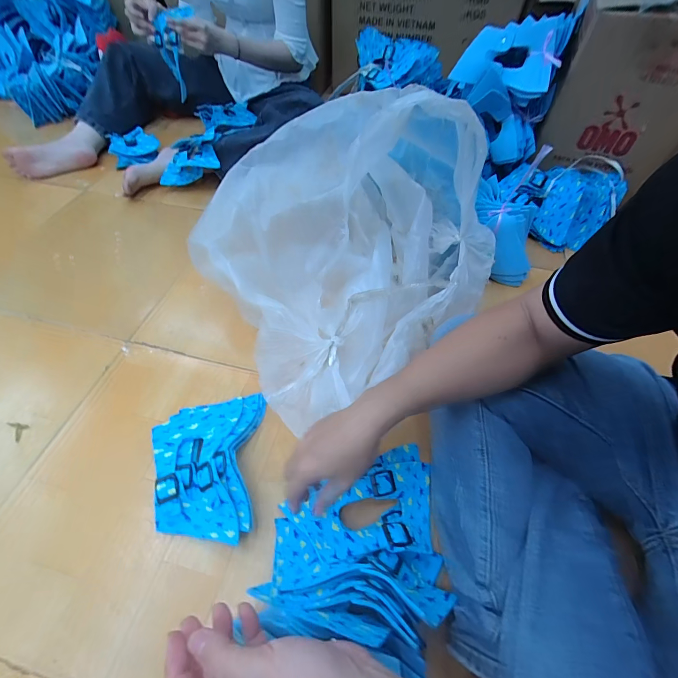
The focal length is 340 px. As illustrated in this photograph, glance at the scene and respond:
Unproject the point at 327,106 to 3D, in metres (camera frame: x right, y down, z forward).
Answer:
(-0.020, -0.396, 0.575)

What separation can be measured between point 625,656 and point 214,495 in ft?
1.340

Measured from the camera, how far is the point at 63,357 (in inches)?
23.04

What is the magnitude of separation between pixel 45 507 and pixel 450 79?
3.505 feet

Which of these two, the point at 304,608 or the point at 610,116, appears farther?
the point at 610,116

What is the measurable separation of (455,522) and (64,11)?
1.907 m

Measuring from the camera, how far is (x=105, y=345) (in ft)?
1.973

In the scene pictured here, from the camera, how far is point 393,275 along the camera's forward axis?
0.596 m

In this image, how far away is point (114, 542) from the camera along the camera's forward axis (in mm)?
426

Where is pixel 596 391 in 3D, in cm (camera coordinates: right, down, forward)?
(29.1, 5.9, 38.1)

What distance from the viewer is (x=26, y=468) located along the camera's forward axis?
1.567 ft

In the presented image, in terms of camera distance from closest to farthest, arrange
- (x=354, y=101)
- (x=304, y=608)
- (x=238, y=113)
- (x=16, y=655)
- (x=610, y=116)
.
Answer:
(x=304, y=608) → (x=16, y=655) → (x=354, y=101) → (x=610, y=116) → (x=238, y=113)

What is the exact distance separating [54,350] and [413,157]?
0.741m

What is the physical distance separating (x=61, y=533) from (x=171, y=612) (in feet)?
0.587

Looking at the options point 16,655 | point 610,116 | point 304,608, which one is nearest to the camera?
point 304,608

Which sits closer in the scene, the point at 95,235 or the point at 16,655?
the point at 16,655

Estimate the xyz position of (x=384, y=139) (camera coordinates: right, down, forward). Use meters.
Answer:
(0.065, -0.283, 0.480)

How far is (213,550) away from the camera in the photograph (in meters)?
0.418

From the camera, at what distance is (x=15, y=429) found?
508 millimetres

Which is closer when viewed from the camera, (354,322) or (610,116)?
(354,322)

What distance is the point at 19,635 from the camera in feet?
1.217

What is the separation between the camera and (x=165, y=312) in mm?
651

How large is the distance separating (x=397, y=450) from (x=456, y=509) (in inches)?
4.40
